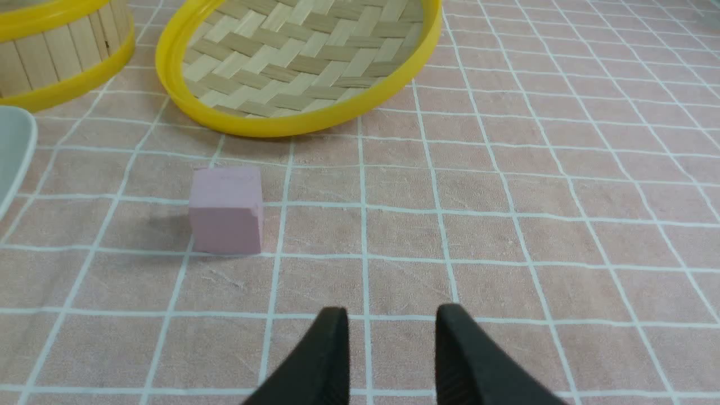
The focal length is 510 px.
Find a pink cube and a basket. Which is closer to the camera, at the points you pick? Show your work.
Pink cube: pixel (226, 192), depth ~ 26.8 cm
Basket: pixel (278, 66), depth ~ 41.4 cm
Depths: 26.8 < 41.4
Answer: pink cube
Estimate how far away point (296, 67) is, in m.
0.411
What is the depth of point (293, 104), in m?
0.371
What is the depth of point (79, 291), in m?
0.258
